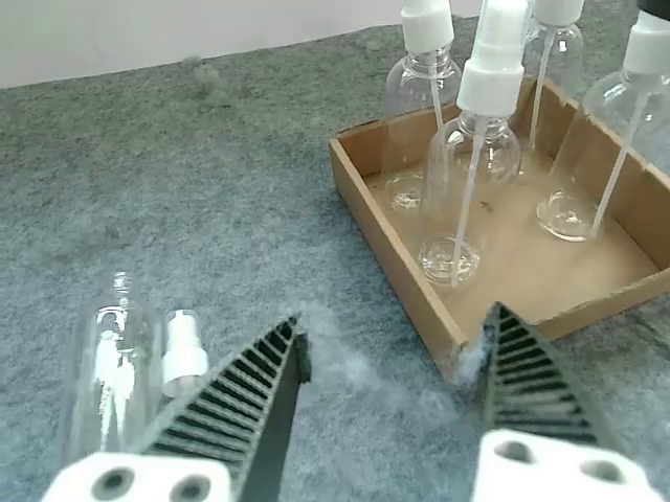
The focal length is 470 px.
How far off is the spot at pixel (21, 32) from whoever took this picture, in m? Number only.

0.383

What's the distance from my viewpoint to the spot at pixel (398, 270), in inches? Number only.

9.6

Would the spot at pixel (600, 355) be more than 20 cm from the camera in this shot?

Yes

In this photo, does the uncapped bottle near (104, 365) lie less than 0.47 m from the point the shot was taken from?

Yes

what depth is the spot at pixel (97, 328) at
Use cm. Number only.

26.2

